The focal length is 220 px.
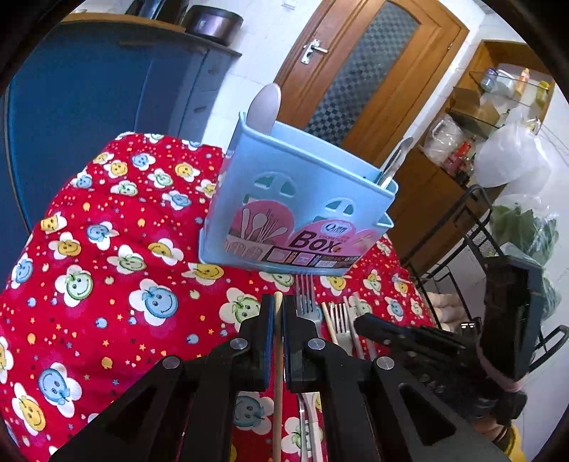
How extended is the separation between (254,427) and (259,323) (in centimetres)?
10.2

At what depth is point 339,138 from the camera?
1234mm

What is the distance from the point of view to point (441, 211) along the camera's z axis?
2.497 feet

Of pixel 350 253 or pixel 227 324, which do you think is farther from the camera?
pixel 350 253

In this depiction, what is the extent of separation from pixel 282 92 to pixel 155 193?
116.3cm

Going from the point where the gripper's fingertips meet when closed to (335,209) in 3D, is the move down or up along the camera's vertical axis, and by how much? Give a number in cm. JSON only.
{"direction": "up", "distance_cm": 6.3}

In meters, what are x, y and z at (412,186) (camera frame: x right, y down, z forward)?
(0.700, -0.303, 0.982)

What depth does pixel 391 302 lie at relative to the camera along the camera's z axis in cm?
28.0

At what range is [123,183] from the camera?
224 millimetres

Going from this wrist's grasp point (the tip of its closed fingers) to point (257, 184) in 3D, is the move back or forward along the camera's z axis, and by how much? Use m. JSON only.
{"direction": "forward", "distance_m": 0.021}

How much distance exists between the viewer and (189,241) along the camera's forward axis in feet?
0.729

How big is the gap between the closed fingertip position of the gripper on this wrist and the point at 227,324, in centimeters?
6.5

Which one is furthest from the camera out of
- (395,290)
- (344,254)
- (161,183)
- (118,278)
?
(395,290)

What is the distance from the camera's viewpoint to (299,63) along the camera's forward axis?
0.927 m

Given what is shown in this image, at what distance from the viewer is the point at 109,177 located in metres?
0.219

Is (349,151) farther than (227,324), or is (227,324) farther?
(349,151)

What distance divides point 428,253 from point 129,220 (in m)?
0.945

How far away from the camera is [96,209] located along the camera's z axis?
0.179 metres

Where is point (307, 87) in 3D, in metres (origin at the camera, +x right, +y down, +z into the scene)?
(0.157, -0.897, 1.029)

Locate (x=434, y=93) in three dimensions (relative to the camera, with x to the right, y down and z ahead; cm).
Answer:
(98.9, -96.5, 89.1)

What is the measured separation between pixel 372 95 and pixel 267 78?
631 mm

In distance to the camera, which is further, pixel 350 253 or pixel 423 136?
pixel 423 136

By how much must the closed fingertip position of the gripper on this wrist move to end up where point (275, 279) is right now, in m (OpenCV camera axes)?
(-0.004, 0.000, 0.082)

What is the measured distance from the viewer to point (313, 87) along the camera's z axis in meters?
1.025

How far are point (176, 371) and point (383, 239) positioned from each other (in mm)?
446

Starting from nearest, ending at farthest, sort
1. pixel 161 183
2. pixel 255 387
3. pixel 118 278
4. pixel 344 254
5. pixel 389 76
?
pixel 255 387 < pixel 118 278 < pixel 344 254 < pixel 161 183 < pixel 389 76

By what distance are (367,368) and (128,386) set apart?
0.148 m
